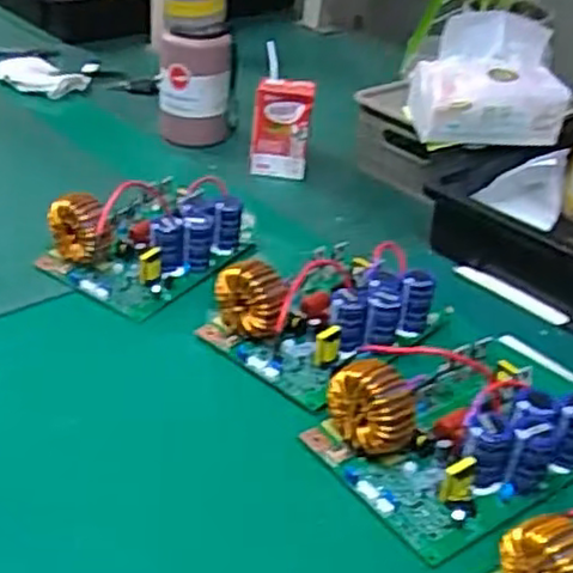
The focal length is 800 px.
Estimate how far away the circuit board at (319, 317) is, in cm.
70.0
